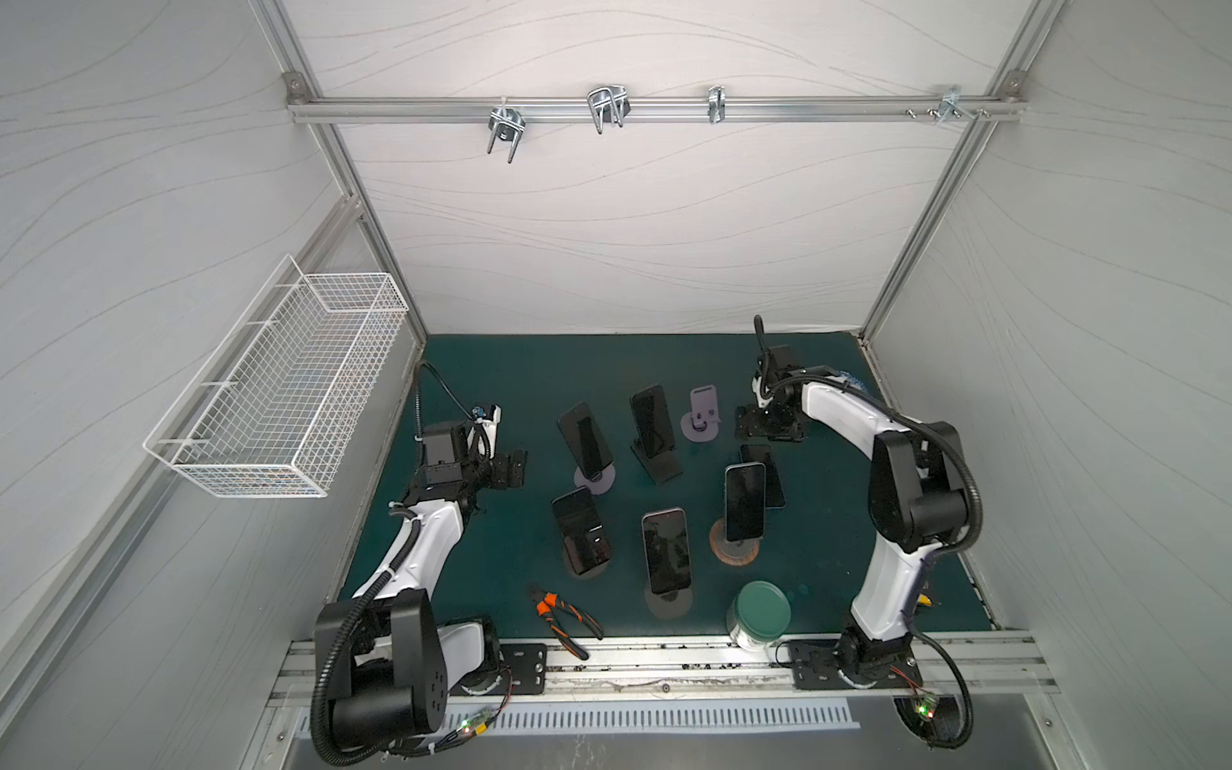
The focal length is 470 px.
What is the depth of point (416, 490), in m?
0.639
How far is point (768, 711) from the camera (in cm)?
72.2
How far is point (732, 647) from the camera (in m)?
0.788
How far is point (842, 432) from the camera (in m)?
0.641
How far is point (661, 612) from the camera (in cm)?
81.1
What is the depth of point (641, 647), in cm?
78.7
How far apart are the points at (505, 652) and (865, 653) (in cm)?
54.7
